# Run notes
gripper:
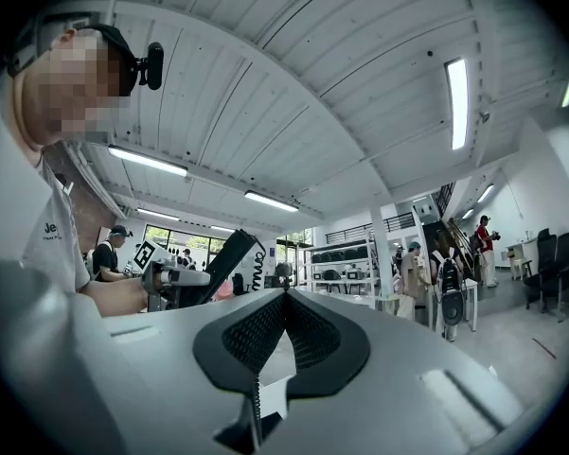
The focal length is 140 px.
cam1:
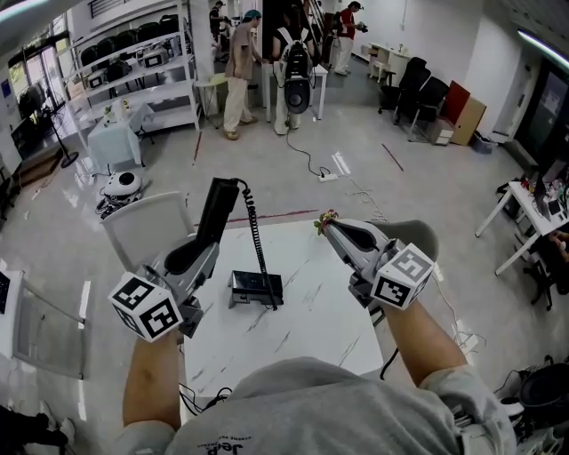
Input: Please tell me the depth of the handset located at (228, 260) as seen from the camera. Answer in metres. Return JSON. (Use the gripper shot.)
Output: {"answer_m": 0.25}
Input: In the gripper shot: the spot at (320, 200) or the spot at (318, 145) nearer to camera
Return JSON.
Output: {"answer": "spot at (318, 145)"}
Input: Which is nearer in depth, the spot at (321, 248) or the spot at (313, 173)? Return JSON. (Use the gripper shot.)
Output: {"answer": "spot at (313, 173)"}
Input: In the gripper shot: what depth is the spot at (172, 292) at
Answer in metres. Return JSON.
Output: {"answer_m": 0.22}
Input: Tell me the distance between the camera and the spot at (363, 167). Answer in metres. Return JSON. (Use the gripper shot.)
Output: {"answer_m": 2.14}
